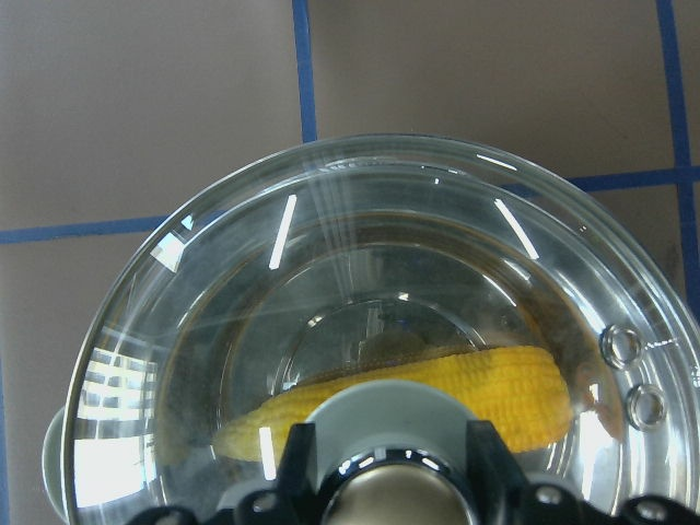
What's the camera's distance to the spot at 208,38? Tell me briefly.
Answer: It's roughly 0.357 m from the lens.
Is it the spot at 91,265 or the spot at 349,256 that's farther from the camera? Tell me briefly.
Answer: The spot at 91,265, I'd say.
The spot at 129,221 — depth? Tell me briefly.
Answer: Approximately 0.358 m.
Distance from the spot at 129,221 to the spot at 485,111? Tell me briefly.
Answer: Around 0.257 m.
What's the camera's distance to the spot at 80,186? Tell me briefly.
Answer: 0.362 m or so.
